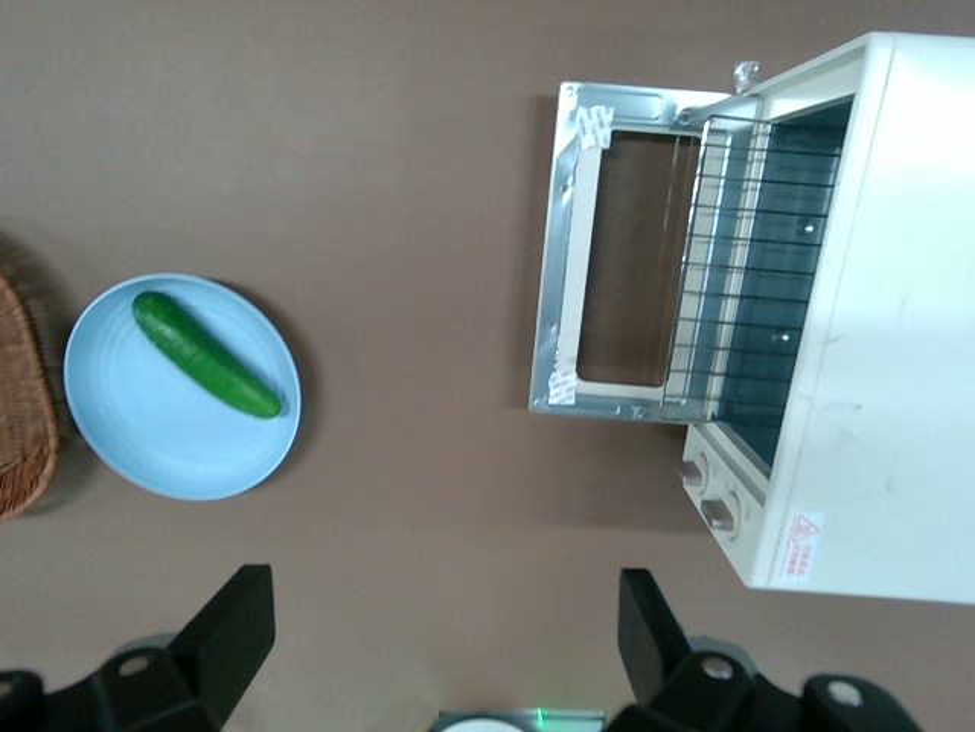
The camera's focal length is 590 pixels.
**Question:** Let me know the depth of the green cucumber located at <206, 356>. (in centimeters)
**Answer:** Its depth is about 54.2 cm.

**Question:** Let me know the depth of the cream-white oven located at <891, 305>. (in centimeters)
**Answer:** Its depth is about 35.3 cm.

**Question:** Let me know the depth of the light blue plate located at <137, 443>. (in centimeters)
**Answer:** Its depth is about 59.3 cm.

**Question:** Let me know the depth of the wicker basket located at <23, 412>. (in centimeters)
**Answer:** Its depth is about 58.5 cm.

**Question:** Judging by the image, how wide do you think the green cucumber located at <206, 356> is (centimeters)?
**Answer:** The green cucumber located at <206, 356>: about 4.2 cm.

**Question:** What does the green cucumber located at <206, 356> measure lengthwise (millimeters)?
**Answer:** I make the green cucumber located at <206, 356> about 160 mm.

